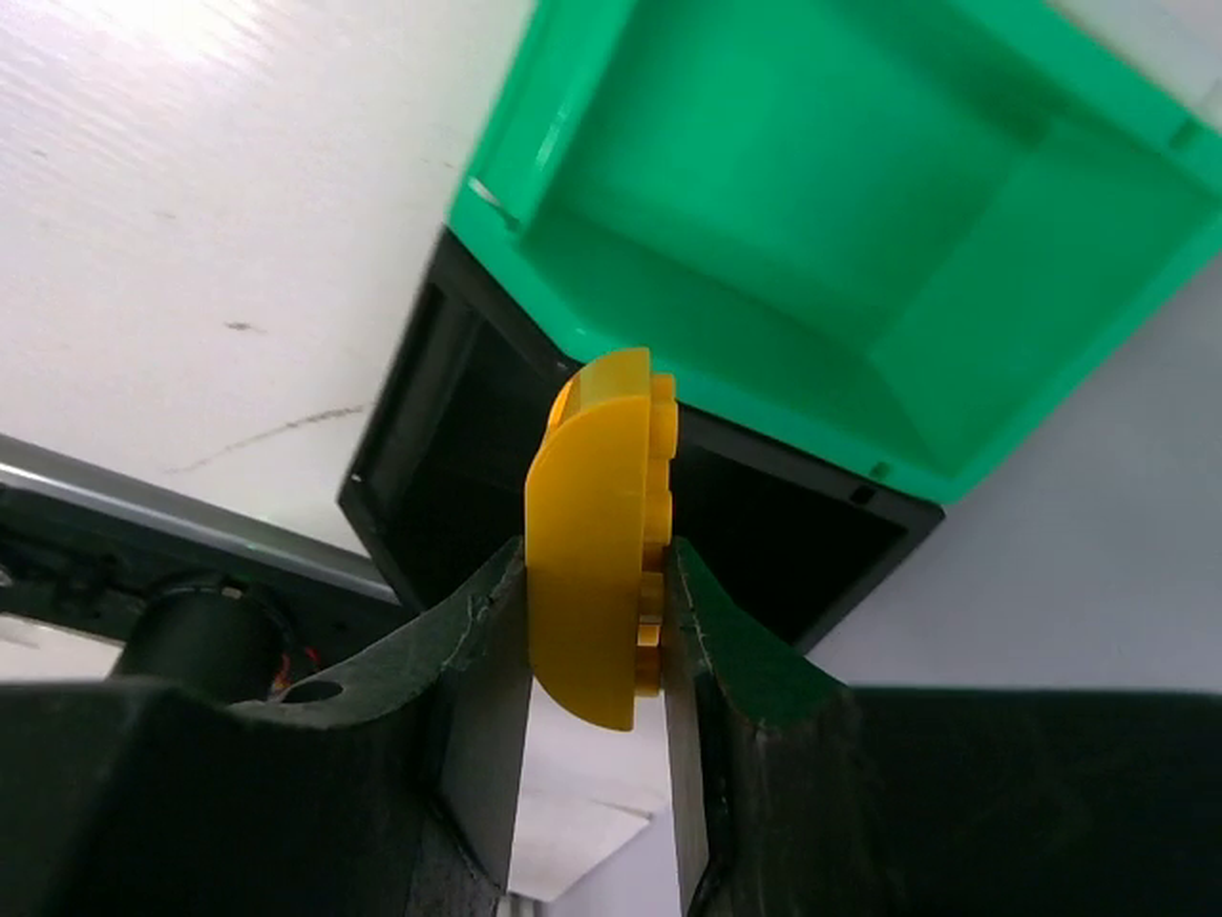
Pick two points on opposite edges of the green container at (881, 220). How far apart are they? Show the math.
True size ~ 18.4 cm
Edge pixels: (516, 61), (1144, 317)
Apparent size = sqrt((1144 - 516)**2 + (317 - 61)**2) = 678 px
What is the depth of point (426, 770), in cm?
6.5
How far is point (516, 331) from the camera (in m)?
0.209
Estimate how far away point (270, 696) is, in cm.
32.7
